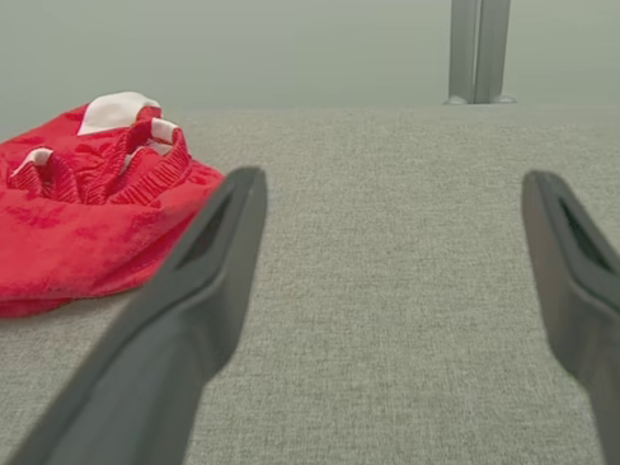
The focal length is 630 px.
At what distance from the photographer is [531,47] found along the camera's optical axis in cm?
76.7

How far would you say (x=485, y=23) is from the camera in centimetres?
75.4

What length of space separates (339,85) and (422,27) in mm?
135

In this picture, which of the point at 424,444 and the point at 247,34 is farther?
the point at 247,34

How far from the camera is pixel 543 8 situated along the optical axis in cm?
73.6

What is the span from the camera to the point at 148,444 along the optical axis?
6.8 centimetres

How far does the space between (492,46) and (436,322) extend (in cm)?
59.3

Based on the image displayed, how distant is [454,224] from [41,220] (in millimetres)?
216

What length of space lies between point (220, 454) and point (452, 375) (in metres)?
0.096

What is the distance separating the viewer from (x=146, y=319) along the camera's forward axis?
7.8 cm

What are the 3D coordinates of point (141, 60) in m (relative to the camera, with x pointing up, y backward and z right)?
(0.227, -0.812, -0.219)

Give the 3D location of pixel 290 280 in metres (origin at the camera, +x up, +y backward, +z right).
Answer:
(-0.023, -0.315, -0.009)

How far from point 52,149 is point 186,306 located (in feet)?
1.193

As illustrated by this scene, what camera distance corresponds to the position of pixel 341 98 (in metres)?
0.825

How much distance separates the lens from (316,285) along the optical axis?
312mm

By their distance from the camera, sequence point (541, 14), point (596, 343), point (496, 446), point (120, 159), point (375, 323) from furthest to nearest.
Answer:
point (541, 14), point (120, 159), point (375, 323), point (496, 446), point (596, 343)

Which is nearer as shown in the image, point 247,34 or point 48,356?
point 48,356

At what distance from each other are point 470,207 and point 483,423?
14.3cm

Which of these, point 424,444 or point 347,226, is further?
point 347,226

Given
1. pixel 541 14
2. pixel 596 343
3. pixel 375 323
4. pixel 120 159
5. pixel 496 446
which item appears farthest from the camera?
pixel 541 14

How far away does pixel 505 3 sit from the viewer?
73.6 centimetres

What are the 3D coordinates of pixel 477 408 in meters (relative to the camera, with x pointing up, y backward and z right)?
(-0.069, -0.248, 0.066)

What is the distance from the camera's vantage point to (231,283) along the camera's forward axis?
8.7 cm
